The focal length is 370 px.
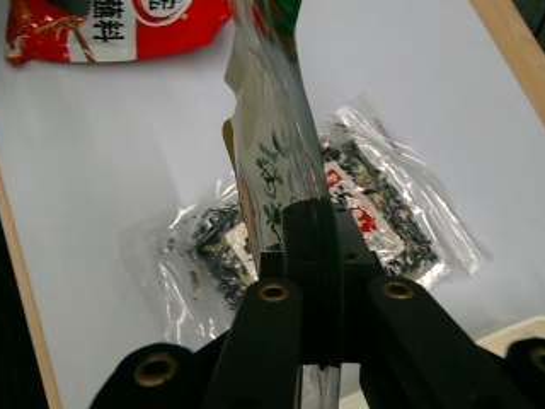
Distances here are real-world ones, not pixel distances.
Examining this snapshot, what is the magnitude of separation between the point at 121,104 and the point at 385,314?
1.103 feet

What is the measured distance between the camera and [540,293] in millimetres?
331

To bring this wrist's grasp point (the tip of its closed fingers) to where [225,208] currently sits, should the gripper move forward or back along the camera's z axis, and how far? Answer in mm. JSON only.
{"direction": "forward", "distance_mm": 195}

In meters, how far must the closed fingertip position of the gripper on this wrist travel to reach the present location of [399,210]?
0.233

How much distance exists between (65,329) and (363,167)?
27.8 centimetres

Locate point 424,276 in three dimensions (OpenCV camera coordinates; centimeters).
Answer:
(13.1, 6.2, 31.4)

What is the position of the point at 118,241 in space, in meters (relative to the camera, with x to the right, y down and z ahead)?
(-0.127, 0.030, 0.309)

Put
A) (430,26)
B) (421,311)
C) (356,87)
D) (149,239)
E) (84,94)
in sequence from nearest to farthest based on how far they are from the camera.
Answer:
1. (421,311)
2. (149,239)
3. (84,94)
4. (356,87)
5. (430,26)

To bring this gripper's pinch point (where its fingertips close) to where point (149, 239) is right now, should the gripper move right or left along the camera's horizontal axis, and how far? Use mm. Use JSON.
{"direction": "left", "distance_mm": 115}

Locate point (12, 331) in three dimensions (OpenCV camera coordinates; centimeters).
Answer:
(-23.5, 11.5, 33.8)

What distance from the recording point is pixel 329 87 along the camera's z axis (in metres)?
0.366

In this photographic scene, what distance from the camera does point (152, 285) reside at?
0.303 metres

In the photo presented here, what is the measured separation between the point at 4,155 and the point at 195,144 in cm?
16.0

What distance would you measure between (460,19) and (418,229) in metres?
0.256

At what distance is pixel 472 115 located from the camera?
1.225 ft

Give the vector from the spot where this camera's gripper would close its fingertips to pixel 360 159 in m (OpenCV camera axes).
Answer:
(0.068, -0.047, 0.222)

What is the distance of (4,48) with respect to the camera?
34.2cm

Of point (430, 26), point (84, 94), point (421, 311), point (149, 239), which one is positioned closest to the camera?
point (421, 311)

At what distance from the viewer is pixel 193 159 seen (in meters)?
0.333

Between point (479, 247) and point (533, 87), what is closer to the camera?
point (479, 247)

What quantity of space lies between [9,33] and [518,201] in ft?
1.615

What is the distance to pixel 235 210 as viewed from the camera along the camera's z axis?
0.307 metres

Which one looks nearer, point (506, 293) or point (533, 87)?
point (506, 293)

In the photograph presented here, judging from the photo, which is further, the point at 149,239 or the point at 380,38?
the point at 380,38

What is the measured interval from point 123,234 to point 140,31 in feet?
0.626

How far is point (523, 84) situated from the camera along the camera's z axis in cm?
40.7

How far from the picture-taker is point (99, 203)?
316mm
